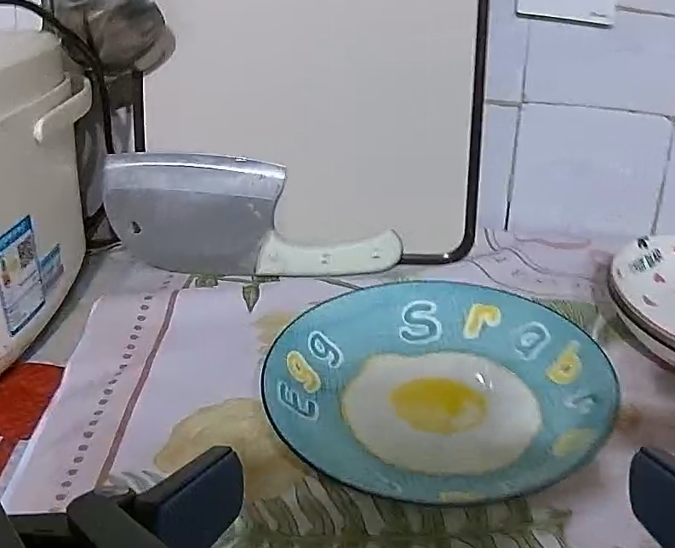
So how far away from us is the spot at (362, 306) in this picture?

41.8 centimetres.

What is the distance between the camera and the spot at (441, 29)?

45.8 centimetres.

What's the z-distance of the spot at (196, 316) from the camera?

44.1 centimetres.

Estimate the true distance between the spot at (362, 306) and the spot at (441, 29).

22.0 centimetres.

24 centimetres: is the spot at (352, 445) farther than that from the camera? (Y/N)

Y.

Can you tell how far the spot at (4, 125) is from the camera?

33.5 centimetres.

